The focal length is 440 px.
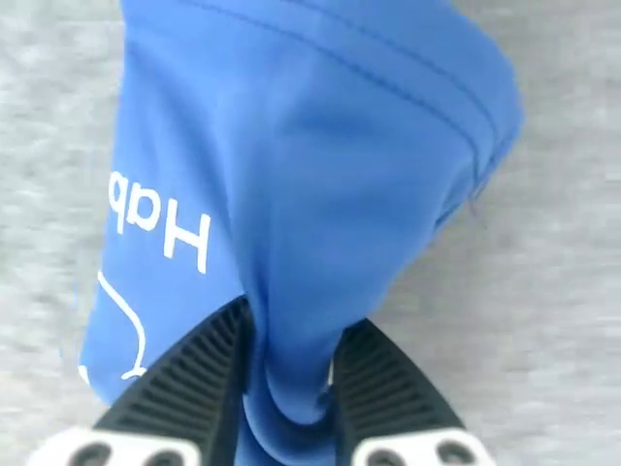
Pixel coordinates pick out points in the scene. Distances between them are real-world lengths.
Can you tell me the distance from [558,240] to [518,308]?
1.28 inches

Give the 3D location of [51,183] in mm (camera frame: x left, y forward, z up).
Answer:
(101, 175, 18)

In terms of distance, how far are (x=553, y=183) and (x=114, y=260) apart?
0.169 metres

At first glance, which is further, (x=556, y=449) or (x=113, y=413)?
(x=556, y=449)

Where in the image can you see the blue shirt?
(320, 175)

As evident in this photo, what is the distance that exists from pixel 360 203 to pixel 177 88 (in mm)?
73

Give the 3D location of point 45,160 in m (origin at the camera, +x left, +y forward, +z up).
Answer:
(0.102, 0.172, 0.027)

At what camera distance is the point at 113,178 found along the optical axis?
16.6 centimetres

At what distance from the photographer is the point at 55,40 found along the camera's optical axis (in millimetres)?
157

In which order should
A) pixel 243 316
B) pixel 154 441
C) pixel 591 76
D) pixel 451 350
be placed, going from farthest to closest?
pixel 451 350, pixel 591 76, pixel 243 316, pixel 154 441

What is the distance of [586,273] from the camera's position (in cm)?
18.0

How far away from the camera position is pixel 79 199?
6.95 inches

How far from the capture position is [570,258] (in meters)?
0.178

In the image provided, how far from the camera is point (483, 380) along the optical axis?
0.649ft

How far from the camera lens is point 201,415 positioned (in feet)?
0.277

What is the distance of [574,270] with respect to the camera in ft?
0.589

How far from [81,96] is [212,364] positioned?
12.0cm

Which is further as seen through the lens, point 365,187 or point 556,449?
point 556,449
